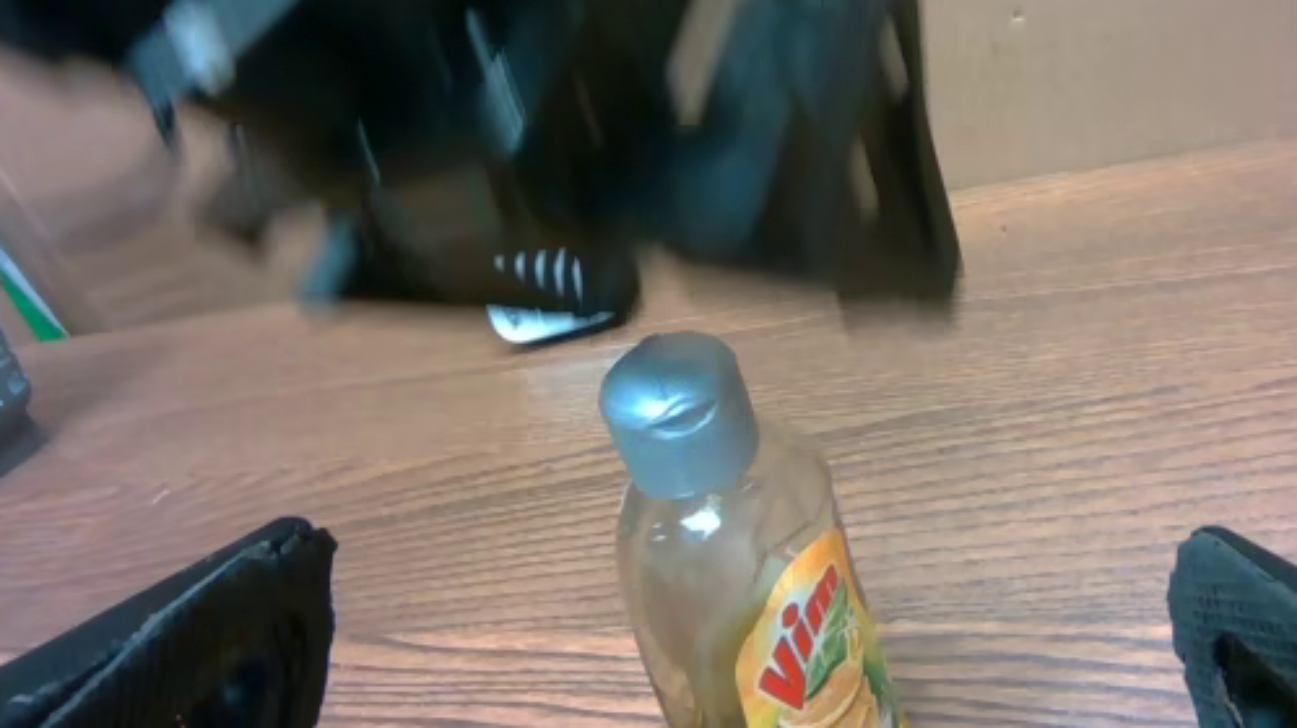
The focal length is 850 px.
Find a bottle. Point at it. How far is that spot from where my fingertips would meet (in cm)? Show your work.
Where the fingertips would meet: at (768, 566), depth ≈ 9.5 cm
Bottle: at (739, 581), depth ≈ 18.6 cm
Ahead = object depth − fingertip depth = 18.6 − 9.5 = 9.1 cm
Right of the fingertips ≈ -0.7 cm
Down from the fingertips ≈ 3.7 cm
Straight-line distance = √(ahead² + right² + down²) = √(9.1² + (-0.7)² + 3.7²) = 9.8 cm
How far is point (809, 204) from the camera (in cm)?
10.3
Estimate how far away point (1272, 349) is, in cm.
37.6
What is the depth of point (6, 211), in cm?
83.0
